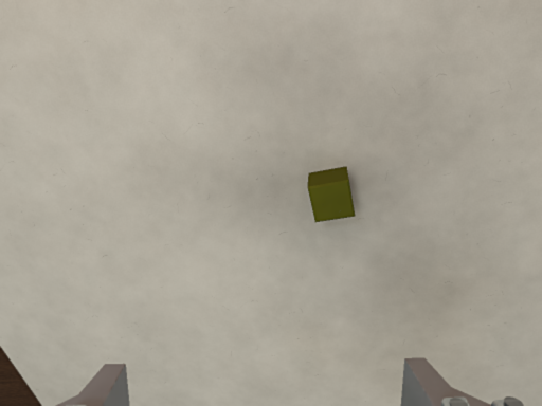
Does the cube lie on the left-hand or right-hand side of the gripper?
Hmm, right.
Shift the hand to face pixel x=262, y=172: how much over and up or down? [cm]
Just 0.1 centimetres to the left and 4.7 centimetres up.
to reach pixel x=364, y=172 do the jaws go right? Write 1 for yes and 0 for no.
1
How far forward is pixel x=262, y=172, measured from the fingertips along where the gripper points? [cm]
19.3 centimetres forward.
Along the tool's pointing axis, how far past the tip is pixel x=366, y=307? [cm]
About 21.1 centimetres along the axis.
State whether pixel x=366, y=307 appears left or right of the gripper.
Right for pixel x=366, y=307.
